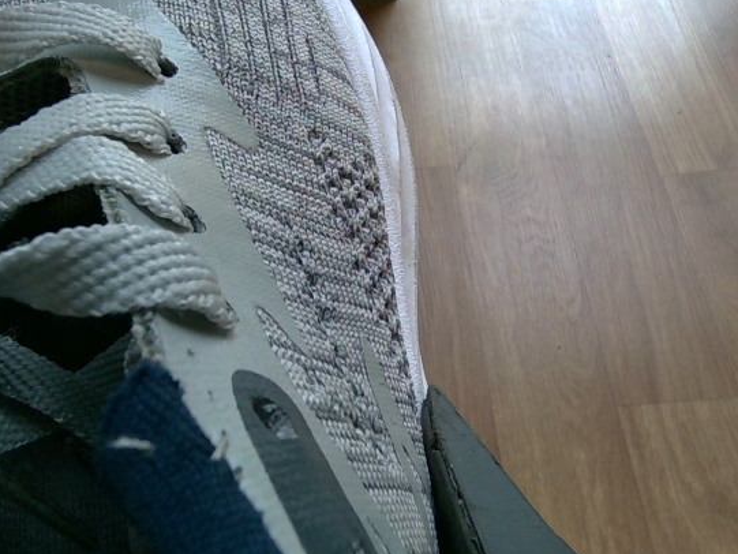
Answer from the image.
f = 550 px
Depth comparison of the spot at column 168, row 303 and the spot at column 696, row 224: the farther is the spot at column 696, row 224.
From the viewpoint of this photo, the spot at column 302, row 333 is 7.3 centimetres away.
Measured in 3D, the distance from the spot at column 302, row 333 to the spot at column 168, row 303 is 2.0 centimetres.
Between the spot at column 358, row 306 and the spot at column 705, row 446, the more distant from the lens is the spot at column 705, row 446.
